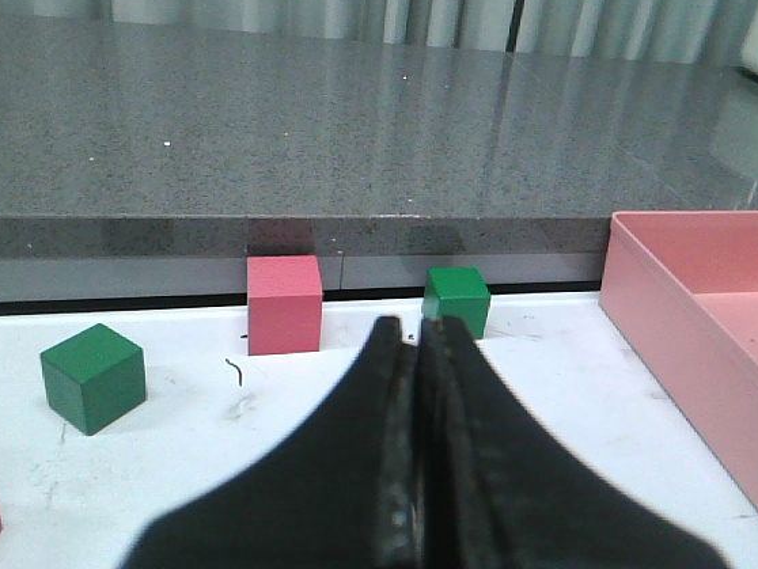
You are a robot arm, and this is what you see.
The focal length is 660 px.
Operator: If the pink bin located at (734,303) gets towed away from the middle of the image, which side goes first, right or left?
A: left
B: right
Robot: B
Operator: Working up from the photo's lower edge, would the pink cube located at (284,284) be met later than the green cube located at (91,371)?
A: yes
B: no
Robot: A
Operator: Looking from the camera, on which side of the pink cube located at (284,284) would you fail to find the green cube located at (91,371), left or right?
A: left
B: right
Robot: B
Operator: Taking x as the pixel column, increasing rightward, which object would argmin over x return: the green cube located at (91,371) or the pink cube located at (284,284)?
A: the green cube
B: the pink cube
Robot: A
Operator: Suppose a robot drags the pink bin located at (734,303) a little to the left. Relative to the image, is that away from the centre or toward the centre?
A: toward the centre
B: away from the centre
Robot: A
